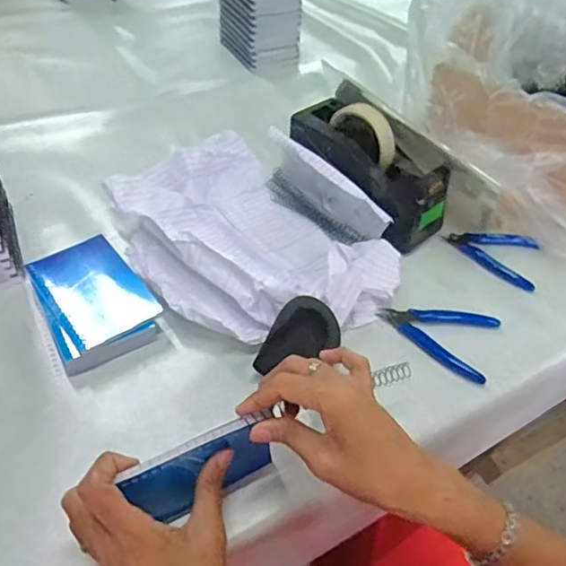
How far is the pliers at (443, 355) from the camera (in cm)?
57.0
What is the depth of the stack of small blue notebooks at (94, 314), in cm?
53.9
